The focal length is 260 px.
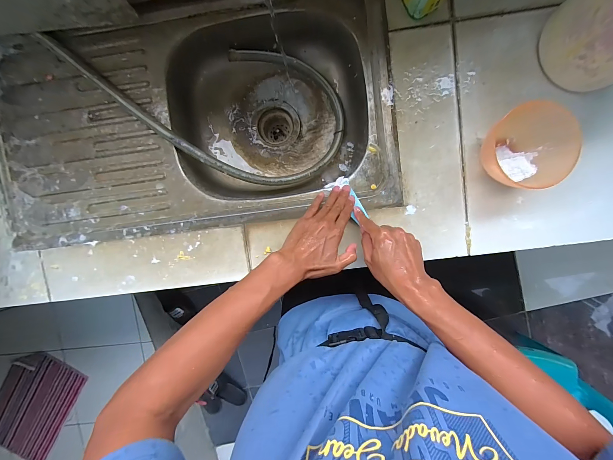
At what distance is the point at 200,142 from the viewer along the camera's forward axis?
0.562m

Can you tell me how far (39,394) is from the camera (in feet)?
4.410

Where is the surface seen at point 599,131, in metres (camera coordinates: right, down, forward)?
(0.507, -0.170, 0.450)

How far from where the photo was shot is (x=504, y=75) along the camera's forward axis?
43.9 centimetres

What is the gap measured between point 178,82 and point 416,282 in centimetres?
54.1

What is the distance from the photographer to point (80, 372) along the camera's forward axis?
1.346 meters

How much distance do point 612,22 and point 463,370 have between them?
46.9cm

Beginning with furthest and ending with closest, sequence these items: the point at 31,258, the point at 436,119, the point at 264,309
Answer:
the point at 31,258 → the point at 436,119 → the point at 264,309

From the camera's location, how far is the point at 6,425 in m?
1.347

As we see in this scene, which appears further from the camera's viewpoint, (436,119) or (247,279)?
(436,119)

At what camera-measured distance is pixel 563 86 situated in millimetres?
425

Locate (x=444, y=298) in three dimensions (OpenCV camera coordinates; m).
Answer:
(0.187, 0.092, 0.350)

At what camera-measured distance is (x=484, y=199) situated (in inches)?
17.95

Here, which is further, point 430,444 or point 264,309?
point 264,309

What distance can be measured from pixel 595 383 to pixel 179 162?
214.5cm

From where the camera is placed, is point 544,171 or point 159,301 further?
point 159,301

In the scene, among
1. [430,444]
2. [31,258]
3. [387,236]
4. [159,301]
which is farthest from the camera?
[159,301]

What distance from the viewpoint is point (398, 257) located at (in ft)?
1.219

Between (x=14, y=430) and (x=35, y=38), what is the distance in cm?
194.3

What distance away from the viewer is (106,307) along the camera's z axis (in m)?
1.533

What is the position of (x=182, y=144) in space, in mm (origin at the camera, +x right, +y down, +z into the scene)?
(-221, -152, 463)

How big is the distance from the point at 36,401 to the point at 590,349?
284.7cm
